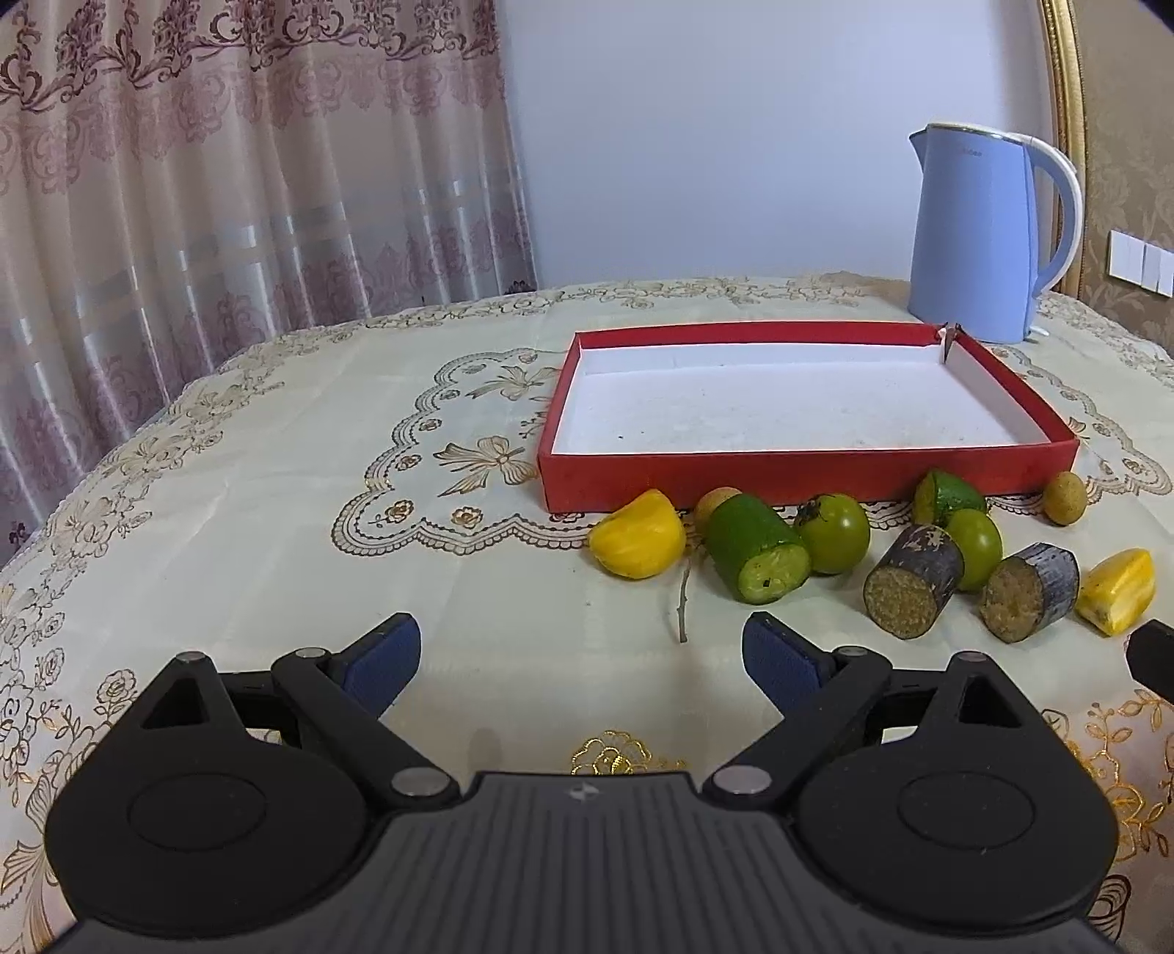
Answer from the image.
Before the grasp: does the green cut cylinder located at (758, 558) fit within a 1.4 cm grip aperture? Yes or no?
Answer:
No
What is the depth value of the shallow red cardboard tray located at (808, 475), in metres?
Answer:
0.248
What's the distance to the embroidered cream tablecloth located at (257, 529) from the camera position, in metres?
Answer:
0.293
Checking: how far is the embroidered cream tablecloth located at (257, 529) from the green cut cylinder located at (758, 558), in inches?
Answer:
11.1
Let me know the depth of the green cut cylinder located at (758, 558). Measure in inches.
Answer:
7.9
